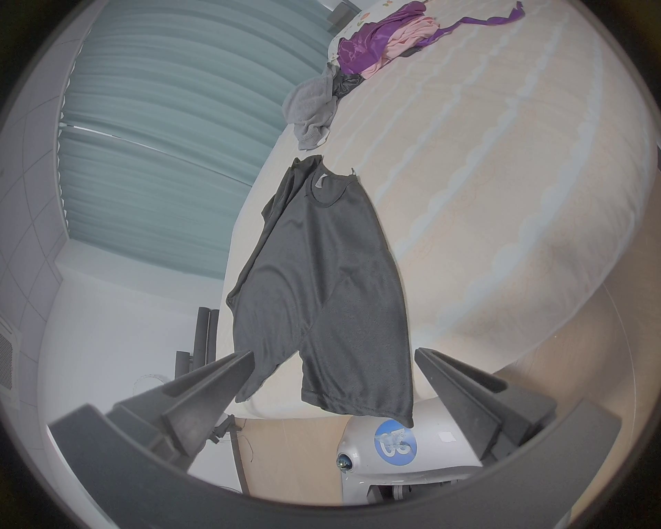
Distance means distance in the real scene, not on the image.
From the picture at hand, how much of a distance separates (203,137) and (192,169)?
326mm

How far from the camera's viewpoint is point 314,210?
312mm

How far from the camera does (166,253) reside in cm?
185.0

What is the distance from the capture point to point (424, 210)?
0.15 m

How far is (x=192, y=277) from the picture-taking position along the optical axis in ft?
7.20

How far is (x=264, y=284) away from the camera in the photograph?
16.60 inches

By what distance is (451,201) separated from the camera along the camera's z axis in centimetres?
13.2

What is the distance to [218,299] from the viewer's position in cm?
231.2

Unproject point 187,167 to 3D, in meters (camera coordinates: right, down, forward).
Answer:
(-1.316, -0.901, 1.244)

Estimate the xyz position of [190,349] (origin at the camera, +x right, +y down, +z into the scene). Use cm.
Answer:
(-188.2, 113.2, 187.6)

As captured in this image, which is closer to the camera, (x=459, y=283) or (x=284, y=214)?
(x=459, y=283)

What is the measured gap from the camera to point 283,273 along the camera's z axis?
349 millimetres

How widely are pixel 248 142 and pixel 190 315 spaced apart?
2.39 metres

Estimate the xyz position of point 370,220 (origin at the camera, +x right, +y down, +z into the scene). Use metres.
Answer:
(0.047, -0.051, 0.200)

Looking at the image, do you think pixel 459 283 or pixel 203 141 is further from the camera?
pixel 203 141

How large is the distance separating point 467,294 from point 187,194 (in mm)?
2171

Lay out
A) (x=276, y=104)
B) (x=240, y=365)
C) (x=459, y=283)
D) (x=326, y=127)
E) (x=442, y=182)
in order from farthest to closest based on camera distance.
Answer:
(x=276, y=104)
(x=326, y=127)
(x=442, y=182)
(x=459, y=283)
(x=240, y=365)

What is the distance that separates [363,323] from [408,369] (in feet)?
0.20

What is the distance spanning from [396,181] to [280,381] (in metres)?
0.35

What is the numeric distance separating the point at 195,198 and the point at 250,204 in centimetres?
106.9

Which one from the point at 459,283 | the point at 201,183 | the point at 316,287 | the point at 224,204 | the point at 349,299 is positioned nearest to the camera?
the point at 459,283

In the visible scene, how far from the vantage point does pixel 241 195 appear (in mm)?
1657

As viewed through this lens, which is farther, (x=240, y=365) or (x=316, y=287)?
(x=316, y=287)
